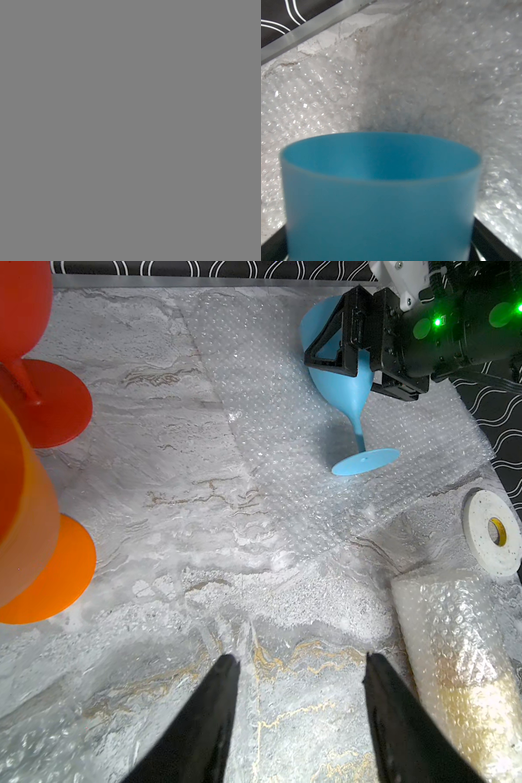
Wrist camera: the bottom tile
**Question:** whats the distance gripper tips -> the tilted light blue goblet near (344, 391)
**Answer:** roughly 0.286 meters

